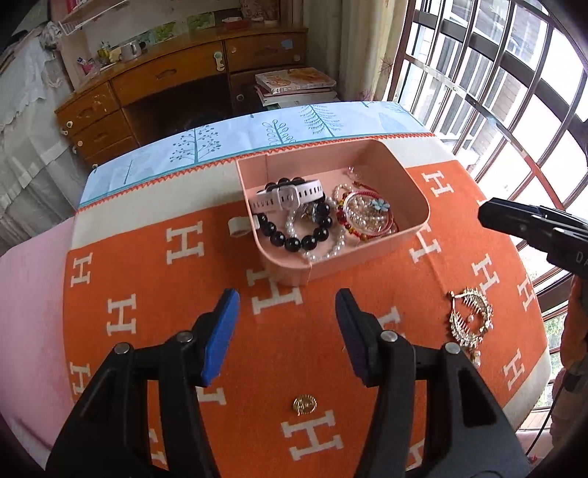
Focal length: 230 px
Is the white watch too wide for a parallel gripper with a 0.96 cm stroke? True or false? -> True
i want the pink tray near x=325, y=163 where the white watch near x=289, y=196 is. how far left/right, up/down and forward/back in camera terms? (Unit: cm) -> Left: 4.5 cm, down: 5.3 cm, back: 7.6 cm
